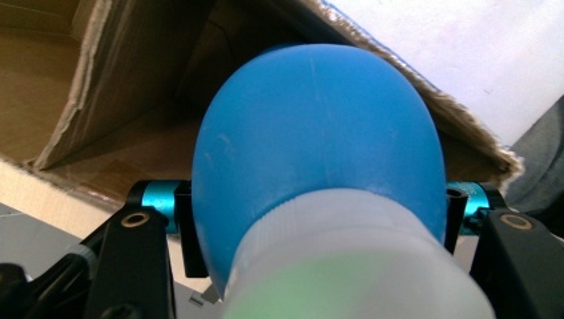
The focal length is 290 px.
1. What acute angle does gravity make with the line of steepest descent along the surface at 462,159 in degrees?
6 deg
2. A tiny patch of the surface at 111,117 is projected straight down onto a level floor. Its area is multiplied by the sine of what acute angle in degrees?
3 deg
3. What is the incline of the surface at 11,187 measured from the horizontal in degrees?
0 deg
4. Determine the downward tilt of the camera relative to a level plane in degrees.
68 deg
